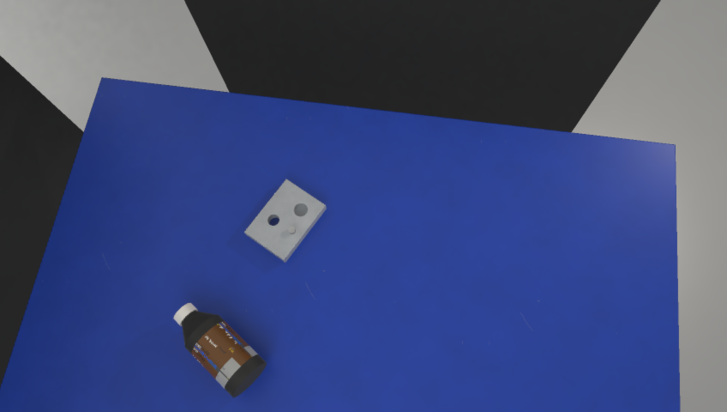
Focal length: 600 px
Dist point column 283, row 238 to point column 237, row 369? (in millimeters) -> 192
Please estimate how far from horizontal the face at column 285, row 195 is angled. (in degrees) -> 0
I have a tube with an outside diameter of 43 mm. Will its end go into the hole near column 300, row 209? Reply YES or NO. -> NO
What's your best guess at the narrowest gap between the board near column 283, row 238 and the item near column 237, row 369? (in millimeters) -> 111
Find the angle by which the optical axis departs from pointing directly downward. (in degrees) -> 19
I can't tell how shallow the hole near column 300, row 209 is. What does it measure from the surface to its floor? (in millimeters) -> 12
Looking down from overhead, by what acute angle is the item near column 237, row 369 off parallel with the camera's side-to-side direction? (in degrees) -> 43
